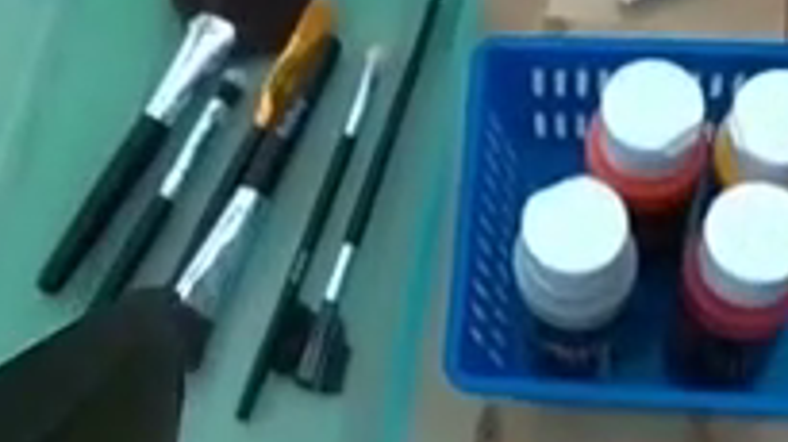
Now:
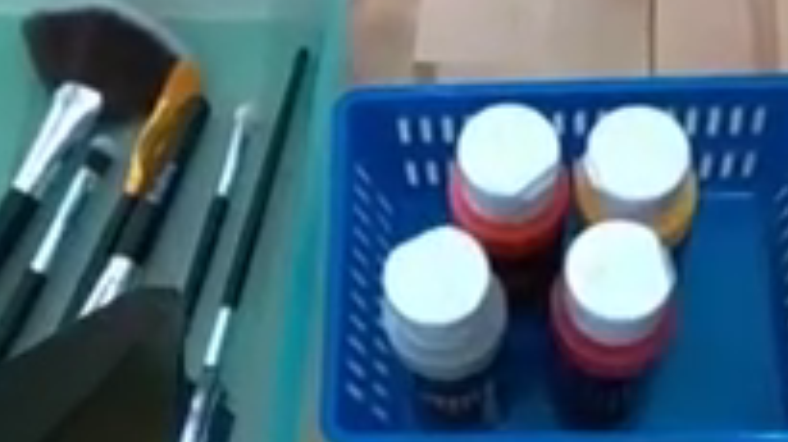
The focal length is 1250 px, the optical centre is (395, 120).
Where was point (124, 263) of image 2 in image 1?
[251, 194]
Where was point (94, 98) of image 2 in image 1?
[227, 30]
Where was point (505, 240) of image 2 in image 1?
[640, 195]
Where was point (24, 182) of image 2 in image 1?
[156, 109]
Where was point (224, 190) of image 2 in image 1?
[352, 129]
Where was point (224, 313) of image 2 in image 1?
[346, 249]
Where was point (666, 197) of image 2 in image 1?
out of view
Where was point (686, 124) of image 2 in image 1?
out of view
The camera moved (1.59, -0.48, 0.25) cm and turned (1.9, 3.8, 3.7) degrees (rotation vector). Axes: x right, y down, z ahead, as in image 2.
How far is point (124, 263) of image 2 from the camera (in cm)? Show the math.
Match in image 1: (251, 194)
Lens distortion: small
Without the rotation = (251, 194) rotated by (-1.9, -3.8, -3.7) degrees = (172, 249)
Shift in x = 172 - 124 = 48 px
Pixels from centre = 172 - 395 = -223 px
Depth = (focal length * move right - pixels from centre * move ahead) / shift = (1250 * 1.59 - (-223) * 0.25) / 48 = (1987.5 - (-55.75)) / 48 = 2043.25 / 48 = 42.6 cm
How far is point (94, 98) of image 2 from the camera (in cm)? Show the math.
Match in image 1: (227, 30)
Lens distortion: small
Without the rotation = (227, 30) rotated by (-1.9, -3.8, -3.7) degrees = (138, 85)
Shift in x = 138 - 94 = 44 px
Pixels from centre = 138 - 395 = -257 px
Depth = (focal length * move right - pixels from centre * move ahead) / shift = (1250 * 1.59 - (-257) * 0.25) / 44 = (1987.5 - (-64.25)) / 44 = 2051.75 / 44 = 46.6 cm
